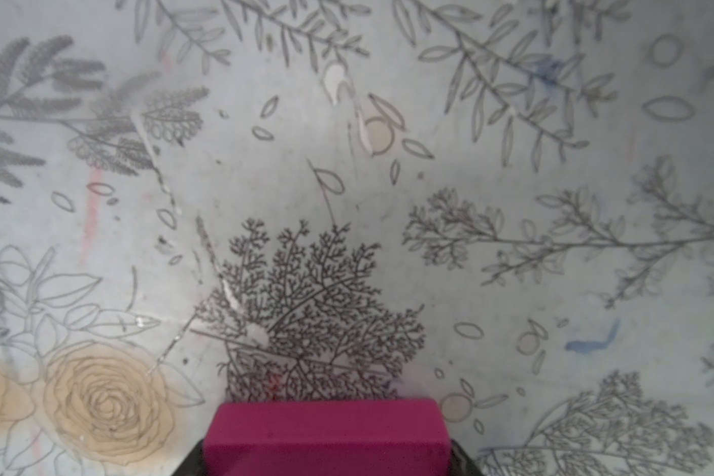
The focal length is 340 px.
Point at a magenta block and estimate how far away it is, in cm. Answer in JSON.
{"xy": [324, 465], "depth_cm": 8.2}
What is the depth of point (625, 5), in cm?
6.9
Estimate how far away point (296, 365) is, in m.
0.093
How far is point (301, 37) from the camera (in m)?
0.071
